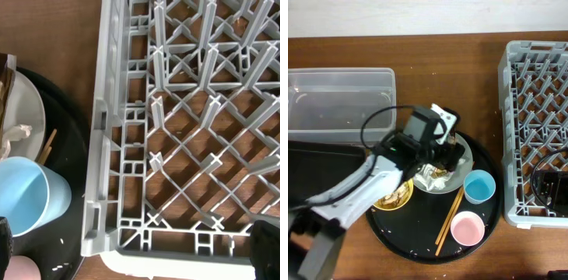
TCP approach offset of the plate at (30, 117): 25.8cm
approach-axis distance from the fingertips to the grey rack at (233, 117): 22.6cm
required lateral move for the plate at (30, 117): left
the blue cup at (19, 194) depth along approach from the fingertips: 16.2cm
